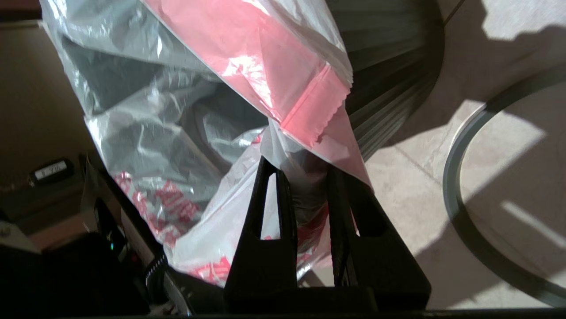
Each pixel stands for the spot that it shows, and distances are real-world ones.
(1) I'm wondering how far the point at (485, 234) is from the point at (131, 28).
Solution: about 41.9 cm
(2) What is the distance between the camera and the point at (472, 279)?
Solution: about 36.9 cm
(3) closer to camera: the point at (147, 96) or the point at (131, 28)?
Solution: the point at (131, 28)
